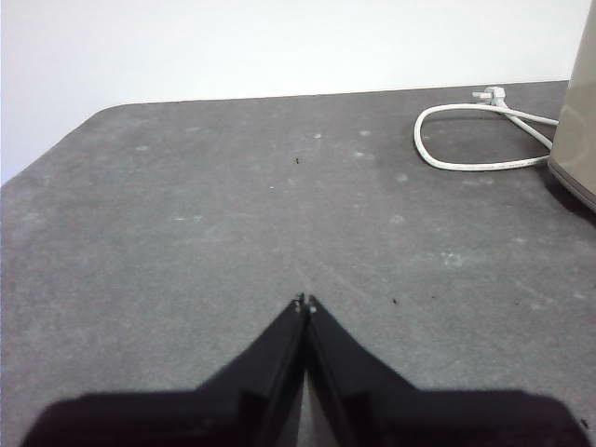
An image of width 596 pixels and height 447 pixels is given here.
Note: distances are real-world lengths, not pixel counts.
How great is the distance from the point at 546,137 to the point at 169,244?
0.476 meters

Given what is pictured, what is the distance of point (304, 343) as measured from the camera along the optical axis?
11.2 cm

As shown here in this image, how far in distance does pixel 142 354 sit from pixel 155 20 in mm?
603

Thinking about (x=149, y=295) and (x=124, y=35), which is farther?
(x=124, y=35)

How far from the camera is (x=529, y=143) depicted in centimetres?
52.7

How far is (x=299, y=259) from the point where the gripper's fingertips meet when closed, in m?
0.222

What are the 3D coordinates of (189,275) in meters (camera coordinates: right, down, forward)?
(-0.094, 0.042, 0.345)

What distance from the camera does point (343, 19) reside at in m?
0.699

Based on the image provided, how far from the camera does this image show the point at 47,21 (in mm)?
686

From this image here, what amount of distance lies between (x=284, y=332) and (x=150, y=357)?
0.679 feet

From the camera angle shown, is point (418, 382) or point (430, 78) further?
point (430, 78)

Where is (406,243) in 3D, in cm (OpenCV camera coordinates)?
(8.8, 1.7, 36.4)

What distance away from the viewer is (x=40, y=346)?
289 millimetres

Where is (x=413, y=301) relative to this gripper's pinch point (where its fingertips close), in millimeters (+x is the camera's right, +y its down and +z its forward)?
(78, 29, 173)

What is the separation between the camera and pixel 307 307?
4.79 inches

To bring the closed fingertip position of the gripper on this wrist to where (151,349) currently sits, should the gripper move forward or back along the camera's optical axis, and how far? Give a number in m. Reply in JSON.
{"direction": "forward", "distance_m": 0.150}

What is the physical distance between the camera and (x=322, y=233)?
38.5 cm

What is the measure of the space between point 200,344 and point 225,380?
21.5 cm

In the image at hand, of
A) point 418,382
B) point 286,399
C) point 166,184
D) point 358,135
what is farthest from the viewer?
point 358,135

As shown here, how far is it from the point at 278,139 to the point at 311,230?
0.238 meters

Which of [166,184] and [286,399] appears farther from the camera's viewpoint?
[166,184]

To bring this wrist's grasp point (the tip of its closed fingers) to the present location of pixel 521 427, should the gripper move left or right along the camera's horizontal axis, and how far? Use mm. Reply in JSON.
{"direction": "right", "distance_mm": 27}

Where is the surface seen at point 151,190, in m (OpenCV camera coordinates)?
(-0.172, -0.038, 0.475)

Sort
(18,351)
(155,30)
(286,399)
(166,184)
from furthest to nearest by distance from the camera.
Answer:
(155,30) → (166,184) → (18,351) → (286,399)

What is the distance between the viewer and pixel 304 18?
0.696m

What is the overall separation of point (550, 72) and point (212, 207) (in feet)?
2.198

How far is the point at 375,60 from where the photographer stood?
738mm
